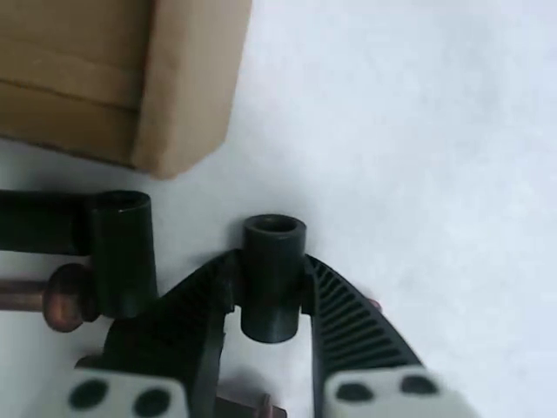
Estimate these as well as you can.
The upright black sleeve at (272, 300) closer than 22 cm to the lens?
Yes

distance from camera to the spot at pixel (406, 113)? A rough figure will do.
12 cm

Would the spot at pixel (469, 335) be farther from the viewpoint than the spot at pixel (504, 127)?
Yes

